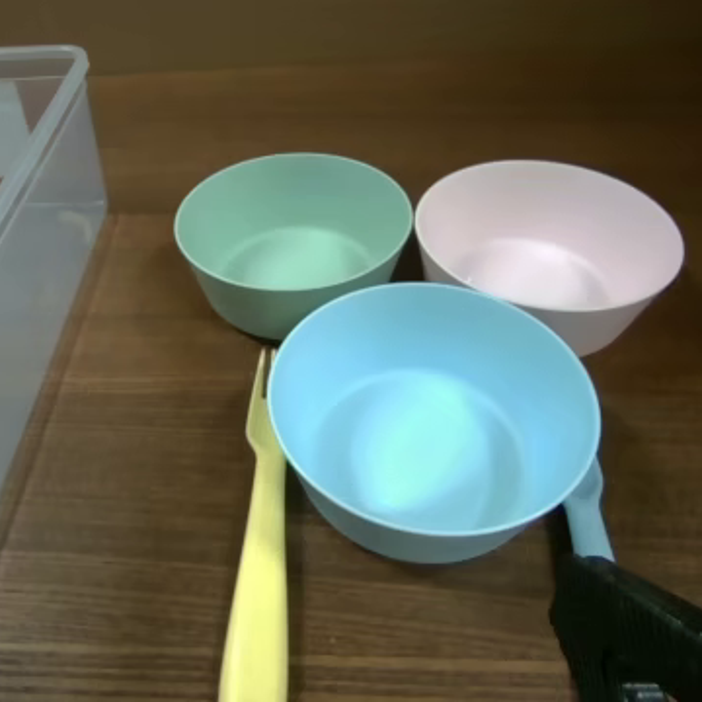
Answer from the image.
Suppose the green cup at [295, 223] and the pink cup at [541, 233] trade spots. Would the green cup at [295, 223] then be the one farther left in the image?
A: no B: yes
-> A
If a card slides sideways across the lens and the green cup at [295, 223] is still visible after the pink cup at [541, 233] is hidden, which side did the card come from, right or left?
A: right B: left
-> A
